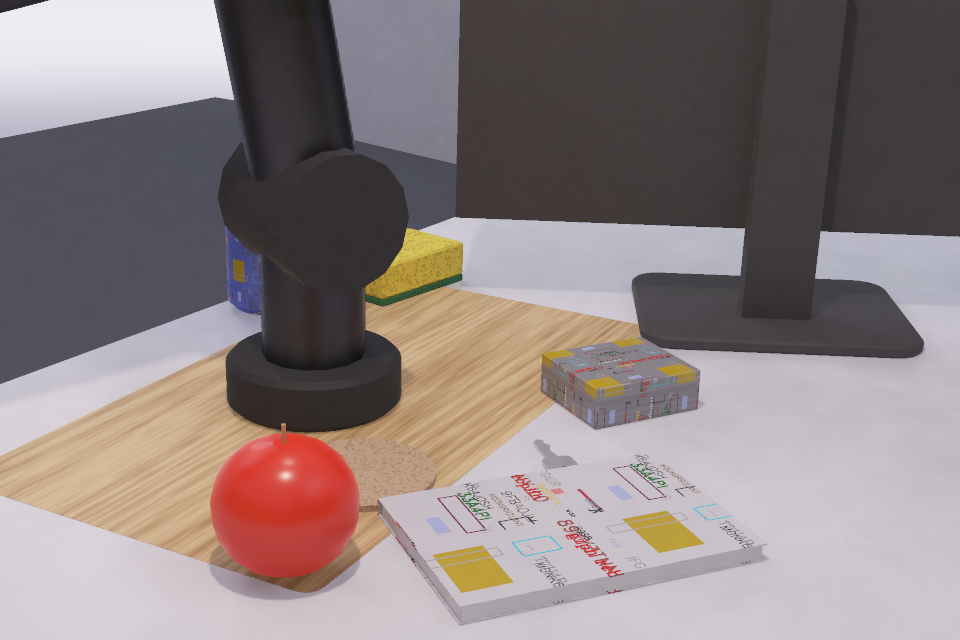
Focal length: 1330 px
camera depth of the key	83 cm
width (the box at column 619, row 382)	11 cm
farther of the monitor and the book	the monitor
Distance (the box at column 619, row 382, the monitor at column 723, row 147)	27 cm
